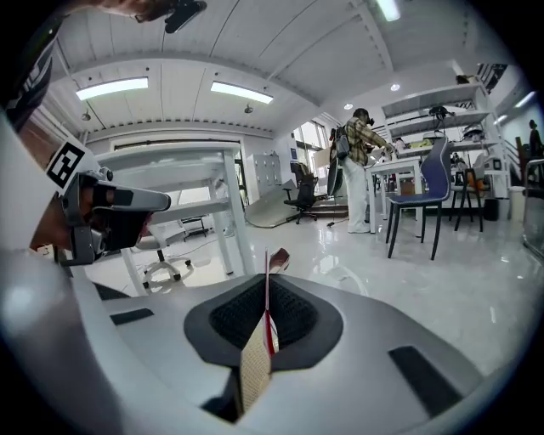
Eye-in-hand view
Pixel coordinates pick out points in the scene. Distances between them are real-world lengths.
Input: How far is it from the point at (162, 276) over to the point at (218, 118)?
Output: 3.640 metres
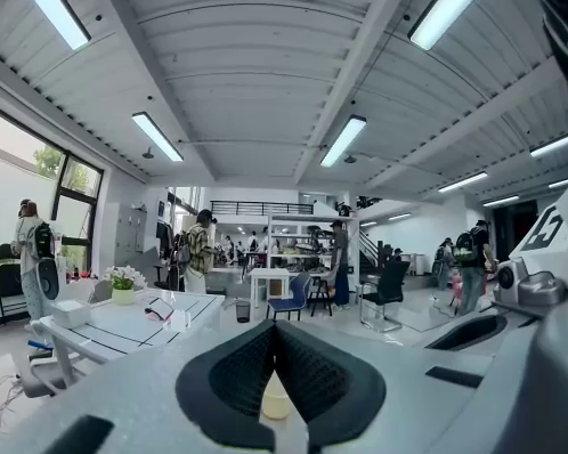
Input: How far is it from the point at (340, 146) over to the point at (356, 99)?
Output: 0.658 metres
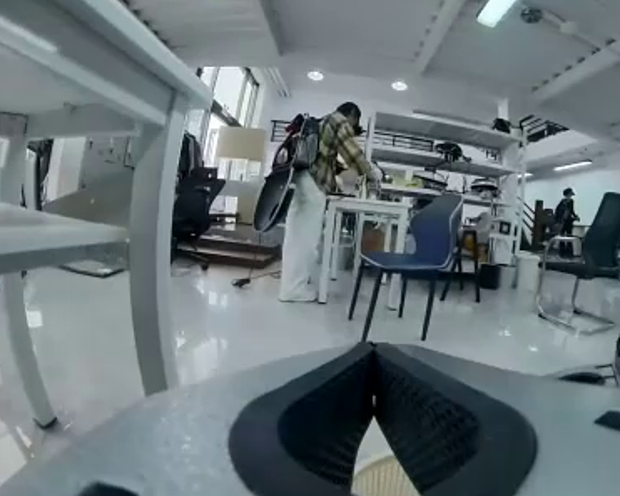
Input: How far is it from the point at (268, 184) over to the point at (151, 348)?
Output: 1.469 metres
